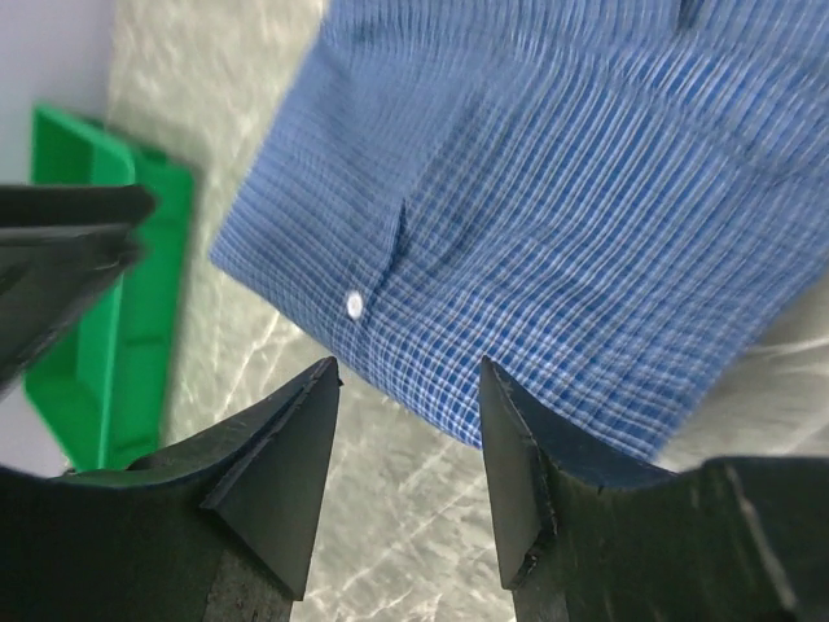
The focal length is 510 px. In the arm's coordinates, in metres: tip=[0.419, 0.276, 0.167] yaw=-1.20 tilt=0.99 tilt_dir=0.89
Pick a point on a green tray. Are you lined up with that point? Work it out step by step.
Green tray: at (145, 324)
Spot straight below the gripper: (523, 344)
Gap right in the image ≈ -0.423 m
Gap up in the image ≈ -0.019 m (measured parallel to the ground, though from here the point appears above the landing spot)
Image right, in the arm's axes = (cos(yaw), sin(yaw)) = (cos(-1.20), sin(-1.20)) = (0.362, -0.932)
Image up, in the arm's axes = (-sin(yaw), cos(yaw)) = (0.932, 0.362)
Move = gap right * image right + gap up * image up = -0.423 * (0.362, -0.932) + (-0.019) * (0.932, 0.362) = (-0.171, 0.387) m
Target = tip + move = (0.419, 0.276) + (-0.171, 0.387) = (0.248, 0.663) m
Distance to move = sqrt((-0.171)^2 + 0.387^2) = 0.423 m
Lined up (within 0.02 m)? 0.423 >= 0.02, so no
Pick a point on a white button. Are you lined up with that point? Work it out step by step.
White button: at (354, 303)
Spot straight below the gripper: (523, 344)
Gap right in the image ≈ -0.088 m
Gap up in the image ≈ 0.015 m
Image right, in the arm's axes = (cos(yaw), sin(yaw)) = (cos(-1.20), sin(-1.20)) = (0.362, -0.932)
Image up, in the arm's axes = (-sin(yaw), cos(yaw)) = (0.932, 0.362)
Move = gap right * image right + gap up * image up = -0.088 * (0.362, -0.932) + 0.015 * (0.932, 0.362) = (-0.018, 0.087) m
Target = tip + move = (0.419, 0.276) + (-0.018, 0.087) = (0.401, 0.363) m
Distance to move = sqrt((-0.018)^2 + 0.087^2) = 0.089 m
Lined up (within 0.02 m)? 0.089 >= 0.02, so no
